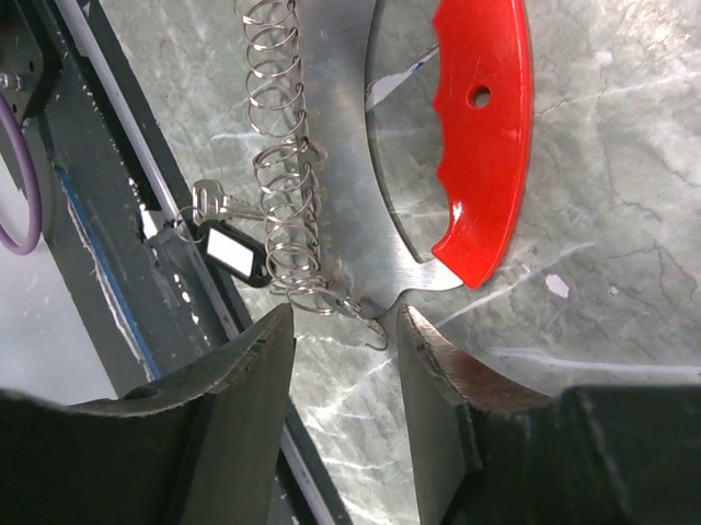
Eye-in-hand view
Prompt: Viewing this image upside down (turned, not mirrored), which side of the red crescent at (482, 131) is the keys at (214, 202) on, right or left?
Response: right

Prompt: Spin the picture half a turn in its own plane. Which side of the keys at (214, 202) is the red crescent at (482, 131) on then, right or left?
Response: left

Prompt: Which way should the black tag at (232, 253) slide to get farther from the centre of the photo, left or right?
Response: left

